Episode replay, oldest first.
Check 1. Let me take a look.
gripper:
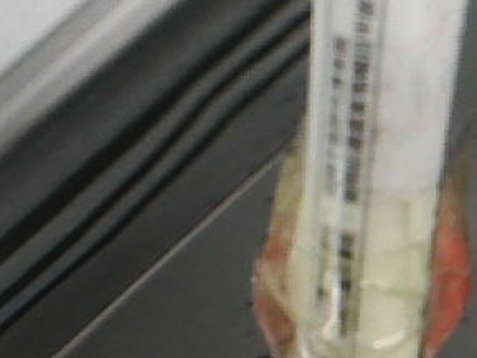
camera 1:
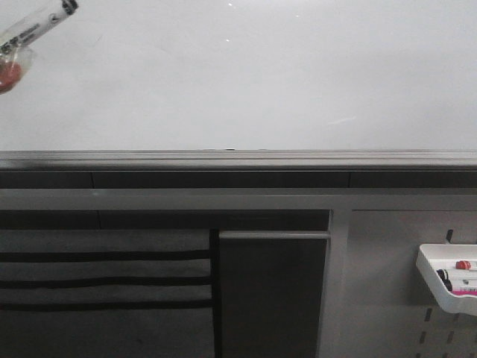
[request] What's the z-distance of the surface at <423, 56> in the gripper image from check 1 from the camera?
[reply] About 2.9 inches from the camera.
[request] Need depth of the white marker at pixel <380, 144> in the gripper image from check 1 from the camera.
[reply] That's 3.0 inches.
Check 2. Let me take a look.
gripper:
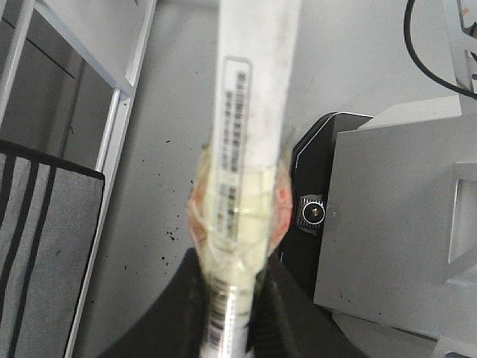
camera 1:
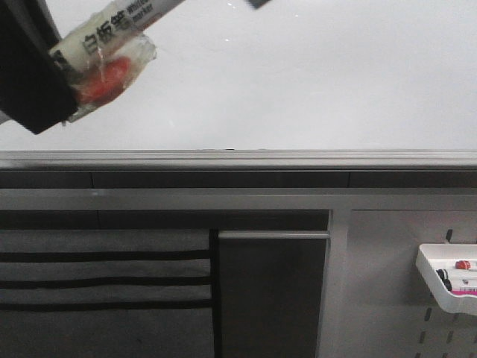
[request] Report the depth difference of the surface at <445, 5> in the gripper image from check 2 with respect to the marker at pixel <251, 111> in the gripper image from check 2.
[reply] 13.0 inches behind.
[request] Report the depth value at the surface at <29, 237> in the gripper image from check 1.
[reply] I'd say 15.1 inches.
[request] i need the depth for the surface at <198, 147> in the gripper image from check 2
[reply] Approximately 40.9 inches.
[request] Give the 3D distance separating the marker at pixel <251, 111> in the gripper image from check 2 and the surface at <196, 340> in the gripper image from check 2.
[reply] Roughly 1.8 inches in a straight line.
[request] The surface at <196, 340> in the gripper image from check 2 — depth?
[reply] Around 3.1 inches.
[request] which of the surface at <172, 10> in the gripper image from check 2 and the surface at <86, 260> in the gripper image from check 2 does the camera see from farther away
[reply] Looks like the surface at <172, 10> in the gripper image from check 2.
